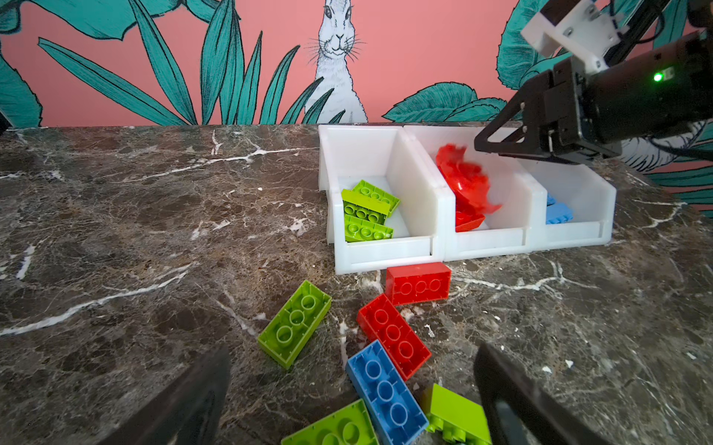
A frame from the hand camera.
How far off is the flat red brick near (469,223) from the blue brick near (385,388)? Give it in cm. 20.9 cm
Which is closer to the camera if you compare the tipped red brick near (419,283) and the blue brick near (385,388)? The blue brick
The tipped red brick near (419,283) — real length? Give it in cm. 6.9 cm
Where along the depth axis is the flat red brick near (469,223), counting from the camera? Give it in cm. 31.7 cm
